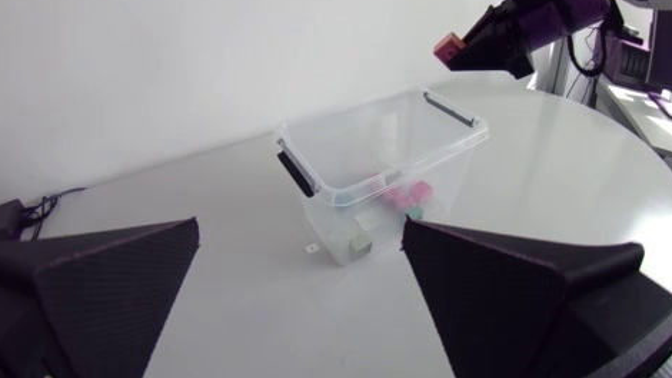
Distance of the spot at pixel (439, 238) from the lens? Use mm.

About 96 mm.

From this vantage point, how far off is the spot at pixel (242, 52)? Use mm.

It's 648 mm away.

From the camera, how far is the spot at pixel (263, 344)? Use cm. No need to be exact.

Somewhere near 40 cm.

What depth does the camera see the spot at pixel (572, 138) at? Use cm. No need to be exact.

The spot at pixel (572, 138) sits about 71 cm away.

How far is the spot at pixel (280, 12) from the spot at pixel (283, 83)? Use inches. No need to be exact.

Best guess: 7 in.

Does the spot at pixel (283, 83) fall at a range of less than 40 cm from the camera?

No.

